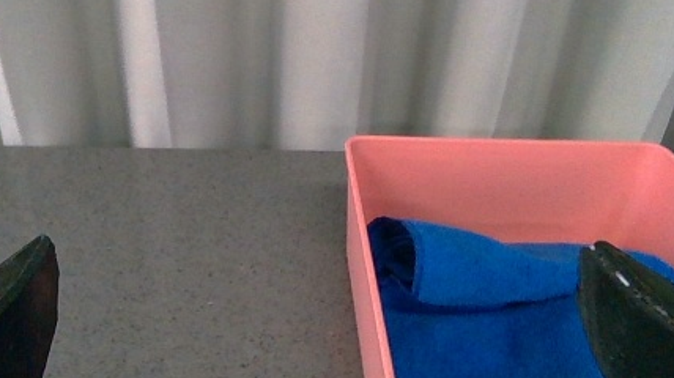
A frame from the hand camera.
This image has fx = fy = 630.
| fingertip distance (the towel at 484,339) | 14.1 inches. |
